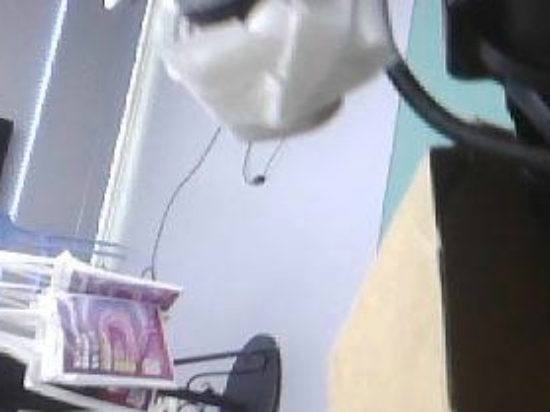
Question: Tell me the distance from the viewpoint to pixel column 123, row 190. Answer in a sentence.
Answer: I'd estimate 4.82 metres.

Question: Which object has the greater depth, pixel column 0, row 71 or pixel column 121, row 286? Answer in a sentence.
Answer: Pixel column 0, row 71 is further.

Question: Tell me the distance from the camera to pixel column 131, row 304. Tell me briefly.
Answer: 3.19 metres or so.

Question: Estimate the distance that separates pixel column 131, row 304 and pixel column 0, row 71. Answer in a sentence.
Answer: My estimate is 1.93 metres.

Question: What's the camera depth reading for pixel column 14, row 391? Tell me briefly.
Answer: 3.45 metres or so.

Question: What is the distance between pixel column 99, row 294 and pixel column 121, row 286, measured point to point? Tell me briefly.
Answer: approx 0.10 metres

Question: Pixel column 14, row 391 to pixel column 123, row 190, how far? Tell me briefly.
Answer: About 1.56 metres apart.

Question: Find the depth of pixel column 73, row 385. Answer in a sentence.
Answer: Pixel column 73, row 385 sits about 2.91 metres away.

